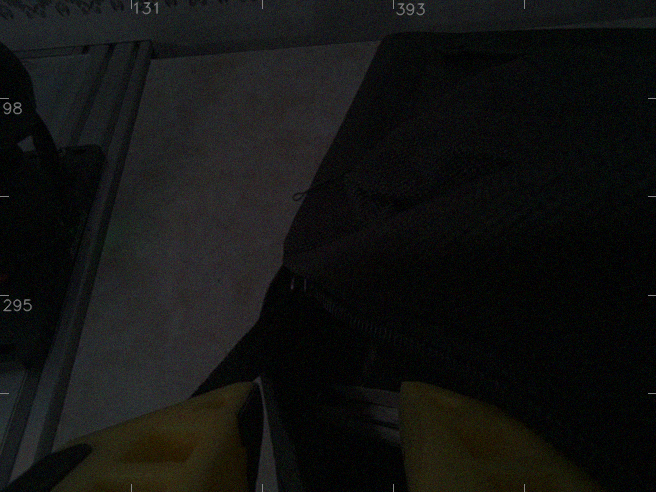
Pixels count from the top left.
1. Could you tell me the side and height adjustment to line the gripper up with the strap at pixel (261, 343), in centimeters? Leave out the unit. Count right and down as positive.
-1.9, -0.2
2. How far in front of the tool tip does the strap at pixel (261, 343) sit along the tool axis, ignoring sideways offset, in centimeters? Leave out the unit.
1.9
